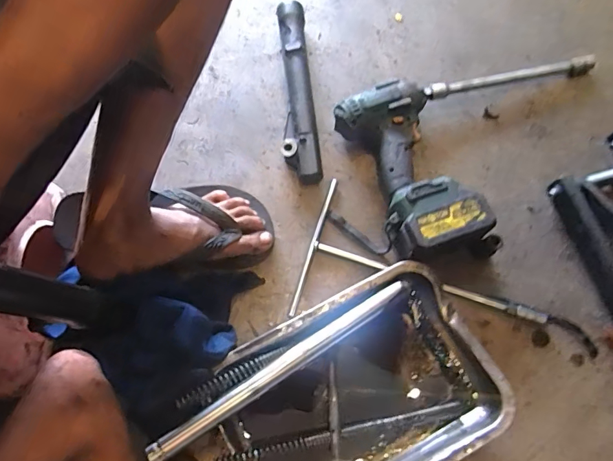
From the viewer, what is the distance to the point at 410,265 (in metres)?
0.538

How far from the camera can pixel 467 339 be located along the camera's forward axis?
517 millimetres

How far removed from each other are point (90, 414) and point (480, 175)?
572mm

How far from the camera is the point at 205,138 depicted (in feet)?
2.161

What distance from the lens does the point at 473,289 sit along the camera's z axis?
574mm

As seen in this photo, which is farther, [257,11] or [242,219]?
[257,11]

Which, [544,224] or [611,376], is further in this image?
[544,224]

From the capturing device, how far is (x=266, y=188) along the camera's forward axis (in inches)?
24.71

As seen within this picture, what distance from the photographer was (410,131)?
61.6cm

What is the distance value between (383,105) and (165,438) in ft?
1.576

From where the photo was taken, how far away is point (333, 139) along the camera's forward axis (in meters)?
0.658

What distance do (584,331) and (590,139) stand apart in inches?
11.22

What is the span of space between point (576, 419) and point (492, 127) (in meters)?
0.401

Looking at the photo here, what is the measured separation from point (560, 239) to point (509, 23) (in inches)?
15.12

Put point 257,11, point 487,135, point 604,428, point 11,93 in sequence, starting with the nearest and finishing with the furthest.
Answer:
point 11,93
point 604,428
point 487,135
point 257,11

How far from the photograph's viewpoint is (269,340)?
516 mm

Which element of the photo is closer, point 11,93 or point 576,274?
point 11,93

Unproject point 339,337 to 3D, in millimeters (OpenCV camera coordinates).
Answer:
(39, 126, 522)

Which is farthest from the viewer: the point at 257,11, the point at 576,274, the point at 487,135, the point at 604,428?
the point at 257,11

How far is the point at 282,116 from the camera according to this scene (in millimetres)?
669

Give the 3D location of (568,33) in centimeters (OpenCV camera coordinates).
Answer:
(42.8, -32.2, 72.0)

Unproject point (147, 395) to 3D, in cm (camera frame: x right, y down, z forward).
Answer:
(-18.1, 18.8, 50.0)

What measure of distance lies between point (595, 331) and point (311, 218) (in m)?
0.393
